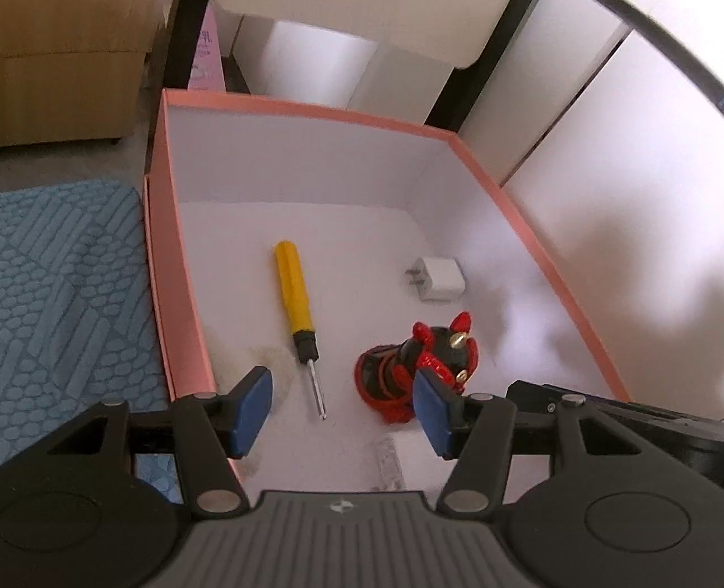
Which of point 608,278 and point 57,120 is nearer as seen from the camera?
point 608,278

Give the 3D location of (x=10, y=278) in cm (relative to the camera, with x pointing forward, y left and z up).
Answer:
(23.9, 27.1, 0.9)

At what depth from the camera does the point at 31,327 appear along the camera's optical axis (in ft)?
0.76

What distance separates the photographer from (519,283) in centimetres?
38.2

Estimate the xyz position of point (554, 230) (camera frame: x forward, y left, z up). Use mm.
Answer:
(418, -210, 67)

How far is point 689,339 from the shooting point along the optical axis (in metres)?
0.31

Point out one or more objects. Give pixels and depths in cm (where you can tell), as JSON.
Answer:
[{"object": "pink box", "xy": [188, 275]}, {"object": "screwdriver", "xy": [296, 296], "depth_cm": 33.8}]

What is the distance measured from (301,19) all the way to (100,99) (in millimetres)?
720

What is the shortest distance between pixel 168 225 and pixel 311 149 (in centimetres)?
18.8

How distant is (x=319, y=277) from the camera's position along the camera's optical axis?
0.38 meters

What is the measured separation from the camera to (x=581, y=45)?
0.33 m

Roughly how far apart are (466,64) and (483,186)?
0.469ft

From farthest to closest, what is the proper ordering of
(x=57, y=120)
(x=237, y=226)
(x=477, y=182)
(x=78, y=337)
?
(x=57, y=120) → (x=477, y=182) → (x=237, y=226) → (x=78, y=337)

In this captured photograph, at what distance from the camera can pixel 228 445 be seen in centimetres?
9.7

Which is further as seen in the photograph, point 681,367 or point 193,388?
point 681,367

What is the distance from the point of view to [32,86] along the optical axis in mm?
588

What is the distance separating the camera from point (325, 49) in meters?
0.76

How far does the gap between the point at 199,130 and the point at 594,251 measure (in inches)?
15.38
